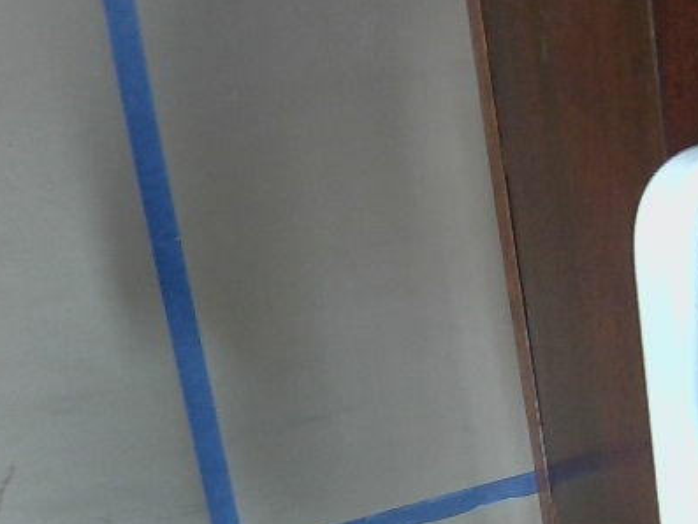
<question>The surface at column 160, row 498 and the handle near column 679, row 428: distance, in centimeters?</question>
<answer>about 20 centimeters</answer>
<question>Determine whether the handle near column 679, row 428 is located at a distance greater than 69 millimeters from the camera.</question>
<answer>yes</answer>
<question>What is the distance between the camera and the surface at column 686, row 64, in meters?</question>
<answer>about 0.19 meters</answer>
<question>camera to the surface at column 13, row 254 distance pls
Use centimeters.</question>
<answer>about 28 centimeters</answer>
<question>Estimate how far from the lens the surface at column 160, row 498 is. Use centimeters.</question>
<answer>about 30 centimeters</answer>
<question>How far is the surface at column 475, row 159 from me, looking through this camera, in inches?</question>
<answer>about 12 inches</answer>
